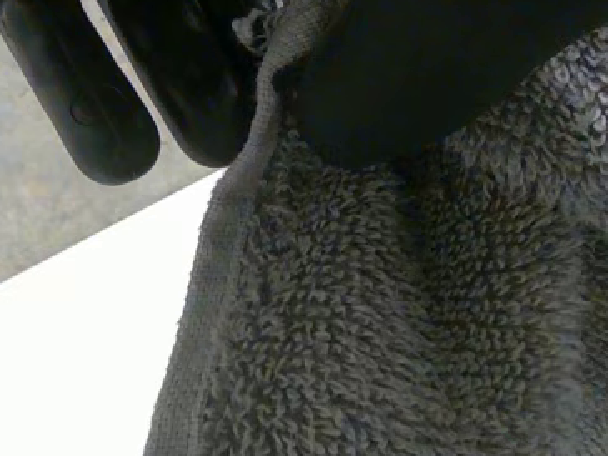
Is distance camera to the point at (127, 345) smaller than 30 centimetres? True or false?
false
Quick one: how much further out is the point at (4, 127) than the point at (92, 360)? A rough figure will do.
14 centimetres
How far does the point at (39, 215) lie from the point of view of this shot? A rough figure will do.
62 centimetres
What distance separates the point at (207, 187) from the camera? A rough figure will do.
63 centimetres
Tell me: the point at (44, 133) or the point at (92, 455), which is nearer the camera?
the point at (92, 455)
What is the direct line distance between the point at (39, 215) and the point at (127, 345)? A rough figure will do.
24 centimetres
